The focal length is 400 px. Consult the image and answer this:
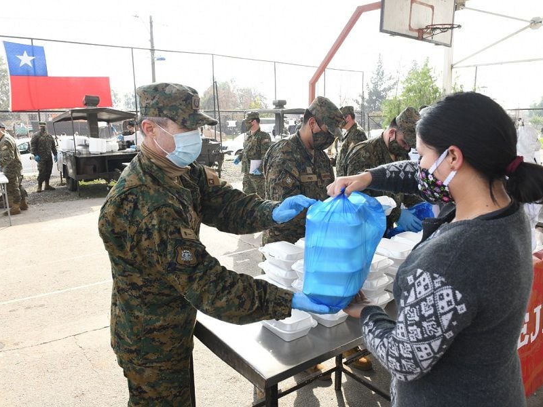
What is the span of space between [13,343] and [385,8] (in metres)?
8.13

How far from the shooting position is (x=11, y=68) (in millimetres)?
11795

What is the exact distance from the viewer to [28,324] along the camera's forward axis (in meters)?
3.84

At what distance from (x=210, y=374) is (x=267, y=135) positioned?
4.80 meters

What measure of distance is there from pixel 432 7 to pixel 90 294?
9.04 meters

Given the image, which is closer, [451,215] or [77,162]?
[451,215]

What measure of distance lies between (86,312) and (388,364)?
3.75m

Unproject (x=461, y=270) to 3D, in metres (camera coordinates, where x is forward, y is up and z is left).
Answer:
(0.91, -0.15, -0.43)

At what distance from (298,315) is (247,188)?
5579 millimetres

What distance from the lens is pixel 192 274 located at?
1458mm

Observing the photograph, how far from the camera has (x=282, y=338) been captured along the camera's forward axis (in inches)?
68.8

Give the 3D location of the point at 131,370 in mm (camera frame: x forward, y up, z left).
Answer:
(1757, -717, 602)

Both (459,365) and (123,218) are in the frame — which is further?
(123,218)

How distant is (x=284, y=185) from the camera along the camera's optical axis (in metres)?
2.99

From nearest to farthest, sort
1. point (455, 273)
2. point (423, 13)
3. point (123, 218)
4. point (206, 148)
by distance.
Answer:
point (455, 273)
point (123, 218)
point (423, 13)
point (206, 148)

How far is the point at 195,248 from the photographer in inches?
57.9

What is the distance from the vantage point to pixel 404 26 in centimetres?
849

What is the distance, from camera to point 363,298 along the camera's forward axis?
1.60 m

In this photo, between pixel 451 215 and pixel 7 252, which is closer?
pixel 451 215

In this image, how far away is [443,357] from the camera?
41.3 inches

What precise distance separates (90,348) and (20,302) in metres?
1.43

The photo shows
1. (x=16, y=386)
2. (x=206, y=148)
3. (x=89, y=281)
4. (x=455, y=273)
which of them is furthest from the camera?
(x=206, y=148)

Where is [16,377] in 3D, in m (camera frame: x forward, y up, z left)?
(3.06, -1.29, 1.89)
